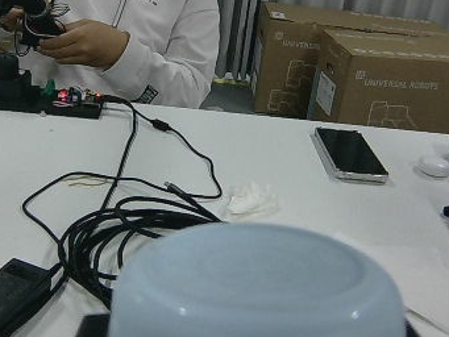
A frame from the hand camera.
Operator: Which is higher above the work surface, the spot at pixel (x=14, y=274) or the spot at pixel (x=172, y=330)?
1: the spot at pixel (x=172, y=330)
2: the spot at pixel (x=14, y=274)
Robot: 1: the spot at pixel (x=172, y=330)
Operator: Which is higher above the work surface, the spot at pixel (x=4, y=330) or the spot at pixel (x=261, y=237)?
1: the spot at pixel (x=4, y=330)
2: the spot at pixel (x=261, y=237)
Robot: 2: the spot at pixel (x=261, y=237)
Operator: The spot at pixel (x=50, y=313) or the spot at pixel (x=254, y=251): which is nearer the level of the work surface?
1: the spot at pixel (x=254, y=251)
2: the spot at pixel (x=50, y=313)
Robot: 2: the spot at pixel (x=50, y=313)
